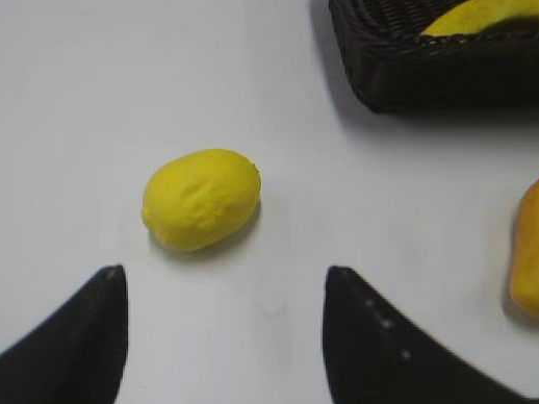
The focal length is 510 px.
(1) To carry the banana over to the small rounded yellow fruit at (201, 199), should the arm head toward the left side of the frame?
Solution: yes
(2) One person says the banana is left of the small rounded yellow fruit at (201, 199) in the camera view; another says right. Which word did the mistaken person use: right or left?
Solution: left
